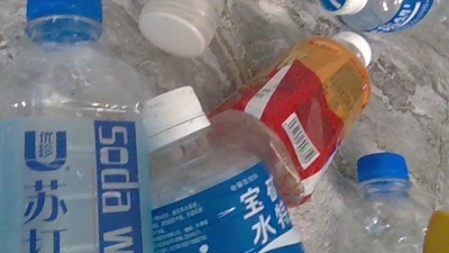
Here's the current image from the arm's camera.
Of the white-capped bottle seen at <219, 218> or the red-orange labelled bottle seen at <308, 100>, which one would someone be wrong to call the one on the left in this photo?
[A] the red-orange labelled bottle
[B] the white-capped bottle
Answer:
A
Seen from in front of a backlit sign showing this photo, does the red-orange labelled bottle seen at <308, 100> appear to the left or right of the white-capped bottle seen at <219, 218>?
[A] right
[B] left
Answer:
A
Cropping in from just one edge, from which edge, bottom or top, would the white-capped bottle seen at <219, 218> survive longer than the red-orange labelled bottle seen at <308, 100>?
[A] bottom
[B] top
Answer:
B
